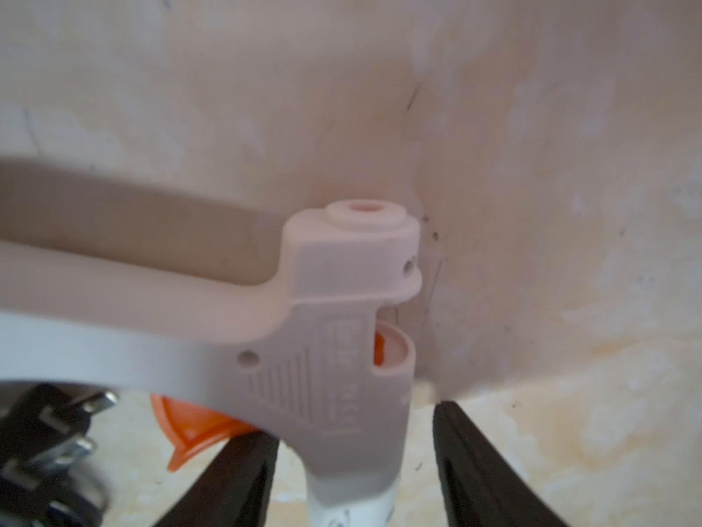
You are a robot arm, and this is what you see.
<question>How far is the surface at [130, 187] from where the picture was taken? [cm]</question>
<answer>6.8 cm</answer>
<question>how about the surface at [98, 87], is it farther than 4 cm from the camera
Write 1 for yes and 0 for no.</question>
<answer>1</answer>
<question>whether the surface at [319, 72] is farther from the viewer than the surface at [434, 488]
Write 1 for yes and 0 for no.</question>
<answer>0</answer>
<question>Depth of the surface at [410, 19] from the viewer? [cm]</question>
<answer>6.3 cm</answer>
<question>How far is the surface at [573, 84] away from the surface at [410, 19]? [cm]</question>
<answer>4.3 cm</answer>
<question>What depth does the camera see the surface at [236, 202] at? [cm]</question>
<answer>7.3 cm</answer>
